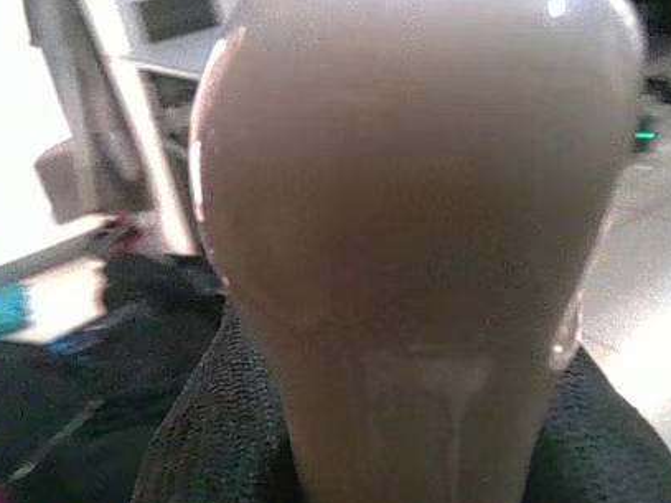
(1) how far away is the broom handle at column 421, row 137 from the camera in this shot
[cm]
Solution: 4.7 cm
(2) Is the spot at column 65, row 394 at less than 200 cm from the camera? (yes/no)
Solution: yes
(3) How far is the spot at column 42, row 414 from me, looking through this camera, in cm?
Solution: 89.5 cm
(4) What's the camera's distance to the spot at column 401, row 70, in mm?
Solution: 46 mm
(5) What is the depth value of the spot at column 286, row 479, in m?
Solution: 0.059 m
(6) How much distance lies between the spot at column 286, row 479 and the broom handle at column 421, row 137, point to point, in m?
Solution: 0.032 m
